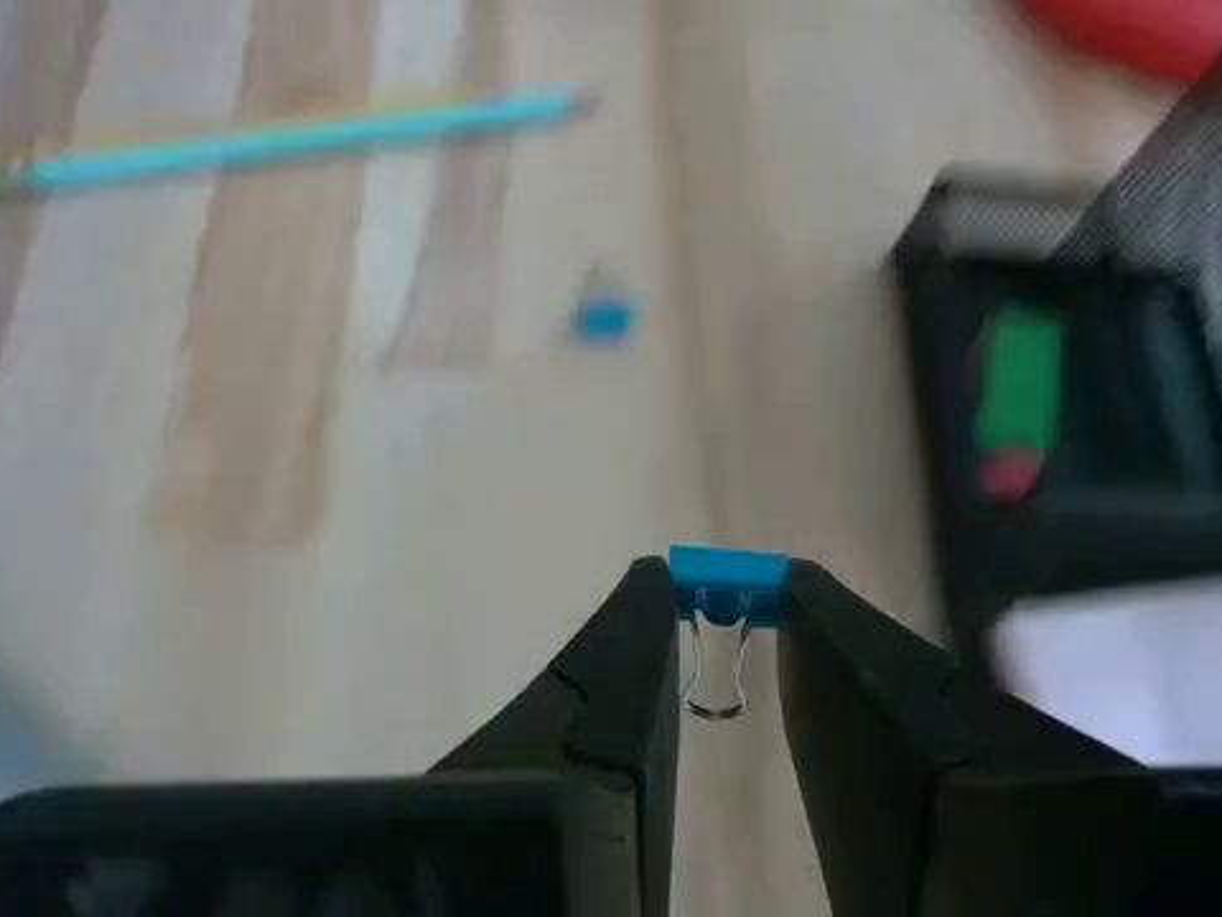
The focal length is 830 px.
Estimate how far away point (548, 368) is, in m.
0.24
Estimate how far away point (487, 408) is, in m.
0.23
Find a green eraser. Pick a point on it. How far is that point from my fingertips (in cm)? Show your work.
Where the fingertips would meet: at (752, 598), depth ≈ 10.9 cm
Green eraser: at (1017, 416), depth ≈ 24.4 cm
Forward = object depth - fingertip depth = 24.4 - 10.9 = 13.5 cm
Right of the fingertips ≈ 9.1 cm
Down from the fingertips ≈ -3.0 cm
Straight-line distance = √(forward² + right² + down²) = √(13.5² + 9.1² + (-3.0)²) = 16.6 cm
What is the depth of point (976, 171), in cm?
28.7
